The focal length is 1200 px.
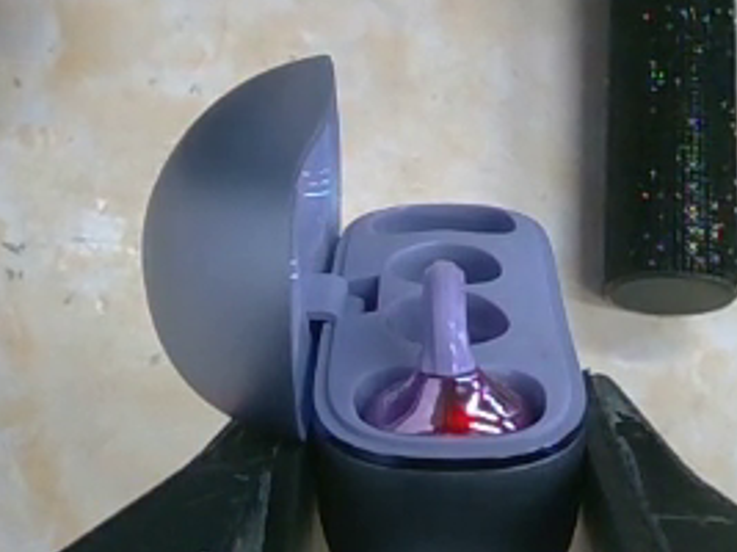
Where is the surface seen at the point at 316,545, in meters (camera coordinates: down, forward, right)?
(0.030, 0.135, -0.006)

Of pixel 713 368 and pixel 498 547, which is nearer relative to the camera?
pixel 498 547

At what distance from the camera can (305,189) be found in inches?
4.69

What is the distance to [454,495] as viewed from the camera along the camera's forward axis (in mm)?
107

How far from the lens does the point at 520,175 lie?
0.358 metres

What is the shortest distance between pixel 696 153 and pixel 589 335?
0.061 metres

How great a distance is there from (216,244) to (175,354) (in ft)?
0.036

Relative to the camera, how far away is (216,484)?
10.4cm

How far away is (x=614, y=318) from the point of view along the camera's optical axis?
35.2cm

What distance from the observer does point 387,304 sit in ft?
0.424

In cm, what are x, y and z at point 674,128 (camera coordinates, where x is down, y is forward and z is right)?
(-4.3, 34.0, 8.9)

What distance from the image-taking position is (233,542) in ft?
0.305

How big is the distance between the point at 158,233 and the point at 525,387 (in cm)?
3.9

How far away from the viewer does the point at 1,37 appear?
32.6cm

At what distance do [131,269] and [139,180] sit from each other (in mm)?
25

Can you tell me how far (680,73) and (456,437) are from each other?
0.262 meters

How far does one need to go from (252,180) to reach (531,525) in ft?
0.138

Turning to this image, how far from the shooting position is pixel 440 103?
0.358 metres

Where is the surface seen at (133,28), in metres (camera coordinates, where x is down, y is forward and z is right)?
(-0.069, 0.337, -0.065)
